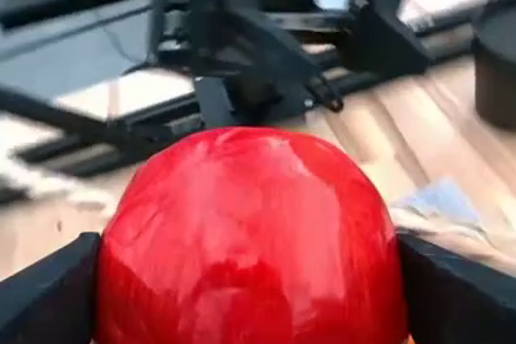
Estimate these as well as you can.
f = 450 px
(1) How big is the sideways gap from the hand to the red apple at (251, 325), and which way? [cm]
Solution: left: 0.3 cm
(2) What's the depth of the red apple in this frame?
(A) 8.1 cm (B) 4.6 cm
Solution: A
